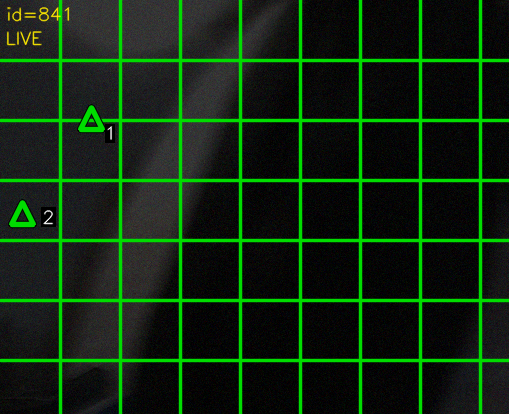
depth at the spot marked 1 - 2.49 meters.
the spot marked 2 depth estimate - 2.47 meters.
